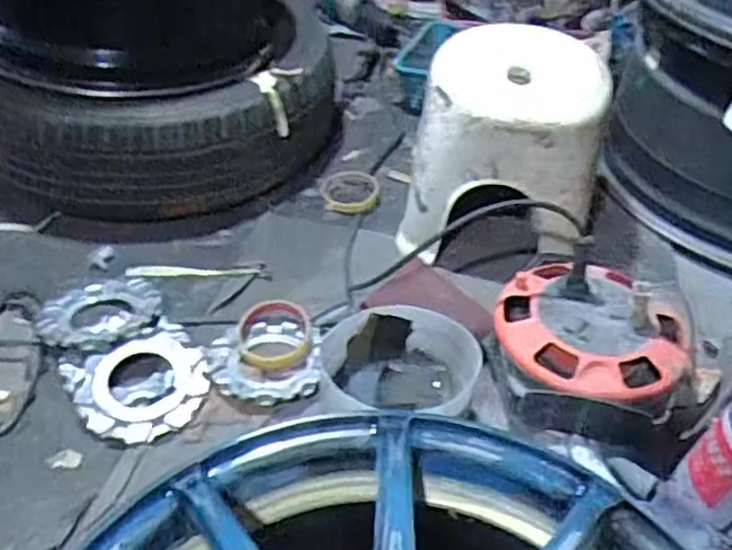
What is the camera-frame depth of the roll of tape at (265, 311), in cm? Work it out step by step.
Edges: (237, 336), (312, 336)
True size across the line of sight ≈ 8.7 cm
Size in the image = 312 - 237 = 75 px
Focal length ≈ 730 px
Distance from the camera = focal length · true size / size in the image = 730 · 8.7 / 75 = 84.7 cm
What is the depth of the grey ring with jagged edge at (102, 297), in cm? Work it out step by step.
Edges: (37, 334), (161, 292)
True size across the line of sight ≈ 15.5 cm
Size in the image = √((161 - 37)² + (334 - 292)²) = 131 px
Distance from the camera = focal length · true size / size in the image = 730 · 15.5 / 131 = 86.4 cm
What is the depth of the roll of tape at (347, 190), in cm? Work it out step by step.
Edges: (320, 192), (380, 192)
True size across the line of sight ≈ 8.9 cm
Size in the image = 380 - 320 = 60 px
Distance from the camera = focal length · true size / size in the image = 730 · 8.9 / 60 = 108.3 cm
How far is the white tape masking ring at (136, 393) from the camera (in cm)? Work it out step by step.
Edges: (77, 412), (205, 360)
True size across the line of sight ≈ 15.0 cm
Size in the image = √((205 - 77)² + (412 - 360)²) = 138 px
Distance from the camera = focal length · true size / size in the image = 730 · 15.0 / 138 = 79.3 cm
